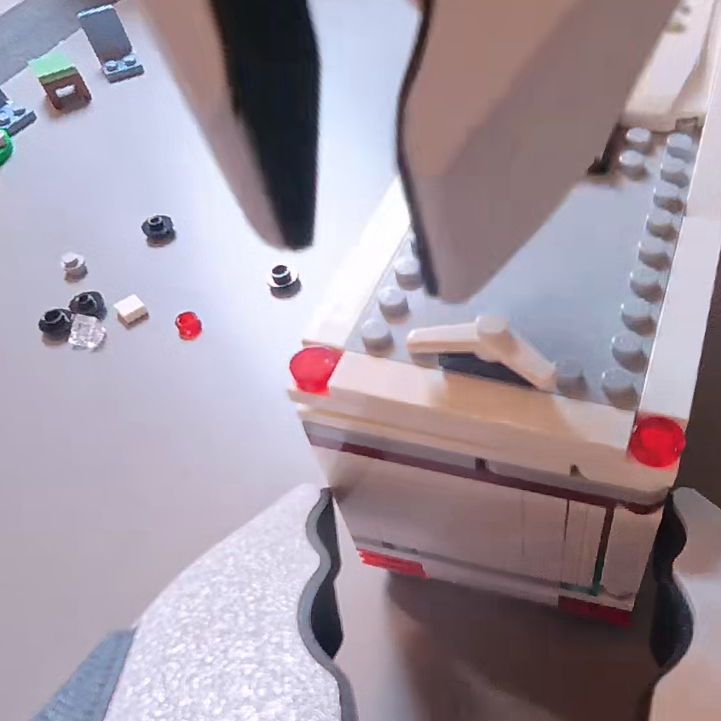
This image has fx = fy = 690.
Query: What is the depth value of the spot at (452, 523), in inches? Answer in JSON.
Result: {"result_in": 5.1}
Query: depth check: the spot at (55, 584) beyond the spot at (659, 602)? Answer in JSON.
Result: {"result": true}
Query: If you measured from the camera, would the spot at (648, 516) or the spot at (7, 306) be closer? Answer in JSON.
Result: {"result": "spot at (648, 516)"}
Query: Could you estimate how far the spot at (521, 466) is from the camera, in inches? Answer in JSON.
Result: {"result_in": 4.3}
